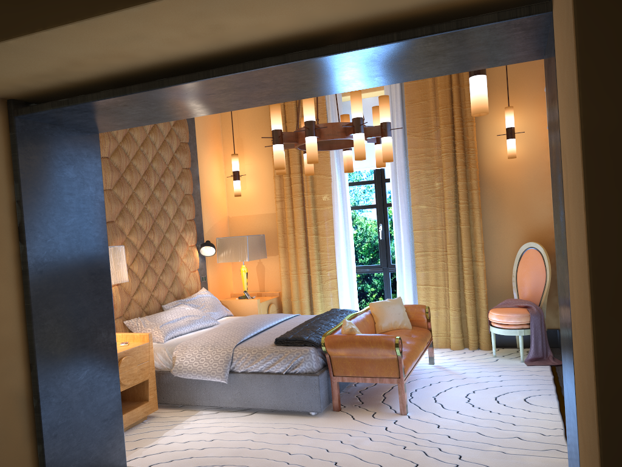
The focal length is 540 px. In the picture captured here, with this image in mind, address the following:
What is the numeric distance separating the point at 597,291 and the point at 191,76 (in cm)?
177

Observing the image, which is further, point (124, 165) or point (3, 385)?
point (124, 165)

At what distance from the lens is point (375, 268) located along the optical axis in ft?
21.9

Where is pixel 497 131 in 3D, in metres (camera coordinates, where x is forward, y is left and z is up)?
(5.86, -2.03, 1.24)

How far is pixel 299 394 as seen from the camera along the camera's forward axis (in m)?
4.15

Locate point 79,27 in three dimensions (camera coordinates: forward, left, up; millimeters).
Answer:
(1853, 797, 749)

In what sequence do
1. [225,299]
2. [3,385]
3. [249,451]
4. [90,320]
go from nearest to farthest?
[3,385], [90,320], [249,451], [225,299]

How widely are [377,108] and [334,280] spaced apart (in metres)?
2.41

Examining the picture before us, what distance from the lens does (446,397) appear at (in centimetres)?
435

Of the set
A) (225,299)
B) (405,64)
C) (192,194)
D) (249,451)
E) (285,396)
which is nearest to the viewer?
(405,64)

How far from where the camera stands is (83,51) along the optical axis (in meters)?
2.09

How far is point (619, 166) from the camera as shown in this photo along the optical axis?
4.16 ft

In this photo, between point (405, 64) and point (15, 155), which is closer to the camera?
point (405, 64)

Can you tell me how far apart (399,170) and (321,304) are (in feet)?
6.00

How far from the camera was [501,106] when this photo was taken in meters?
5.83

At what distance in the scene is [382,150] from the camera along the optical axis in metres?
4.38

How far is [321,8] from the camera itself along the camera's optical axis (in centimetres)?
185

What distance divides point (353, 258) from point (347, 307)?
590 millimetres

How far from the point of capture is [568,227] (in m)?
1.73

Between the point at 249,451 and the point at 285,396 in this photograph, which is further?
the point at 285,396

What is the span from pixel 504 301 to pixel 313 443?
289 centimetres

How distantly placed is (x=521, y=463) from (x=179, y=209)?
13.9 feet

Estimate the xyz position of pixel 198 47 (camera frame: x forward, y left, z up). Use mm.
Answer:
(2142, 448, 783)
